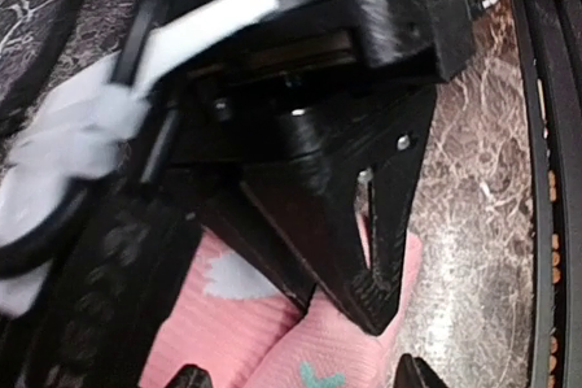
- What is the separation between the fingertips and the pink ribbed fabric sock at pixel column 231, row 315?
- around 0.062 m
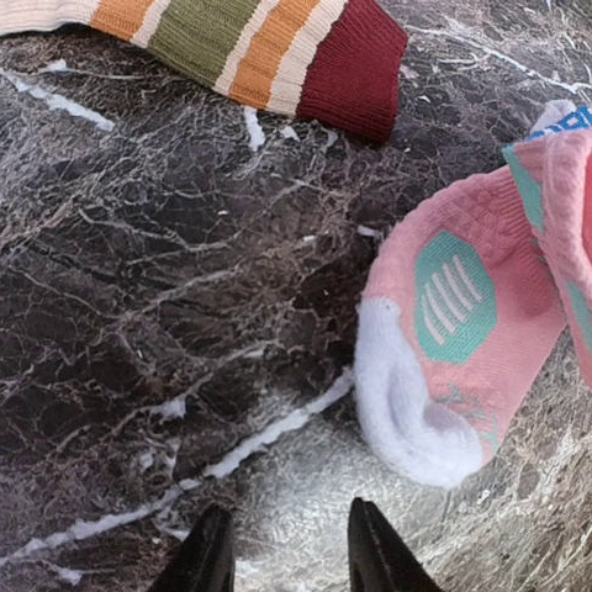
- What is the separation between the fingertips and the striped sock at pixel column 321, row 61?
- around 0.163 m
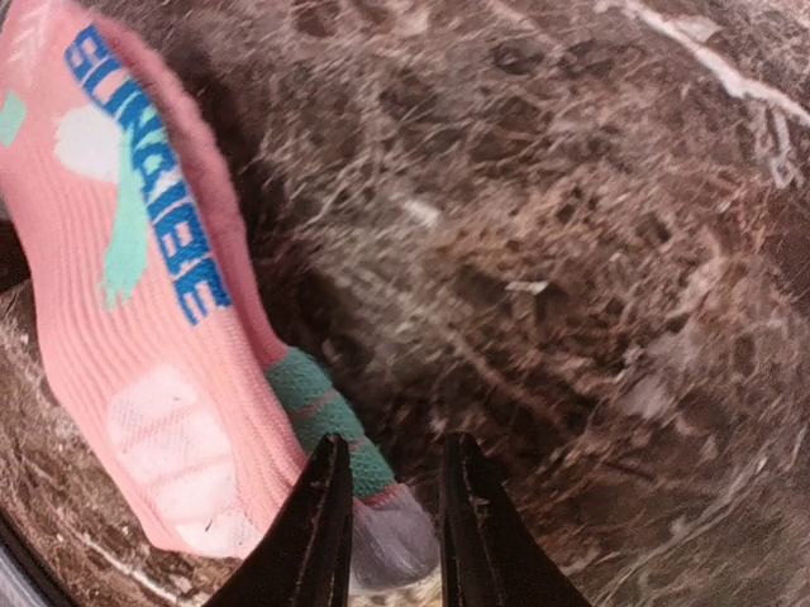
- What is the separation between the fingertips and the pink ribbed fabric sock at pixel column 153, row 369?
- around 0.066 m
